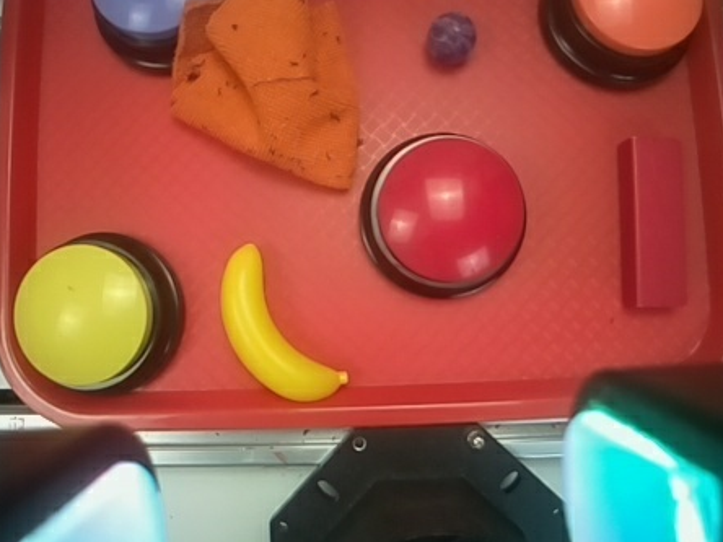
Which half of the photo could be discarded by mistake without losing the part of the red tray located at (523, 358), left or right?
left
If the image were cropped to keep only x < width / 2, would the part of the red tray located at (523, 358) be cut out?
yes
